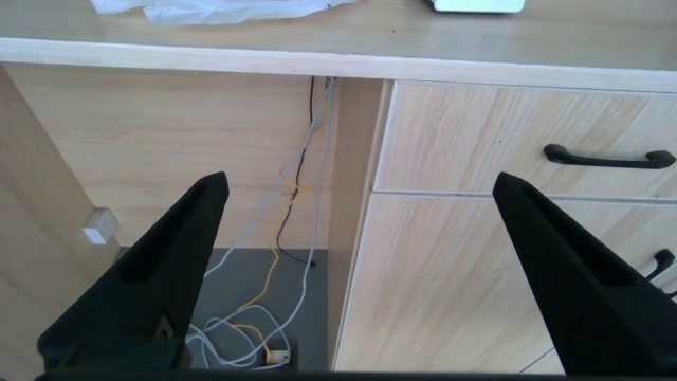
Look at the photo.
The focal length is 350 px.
how far away is the black handle @ (x=607, y=159) from the camera in this shot
I need it in cm. Answer in JSON.
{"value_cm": 35.8}
What's the spatial distance between the table @ (x=316, y=58) and the black handle @ (x=607, y=159) (cm)? Answer in JSON.
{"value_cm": 31.7}
Which one is less deep in the scene, the table @ (x=316, y=58) or pixel (x=209, y=287)? Answer in JSON.
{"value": "table @ (x=316, y=58)"}
Report the depth value at pixel (x=269, y=279). I need it in cm. Answer in JSON.
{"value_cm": 115.2}
How far does pixel (x=69, y=169) lie from the point of view of this shot (cm)? Answer in JSON.
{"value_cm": 93.7}
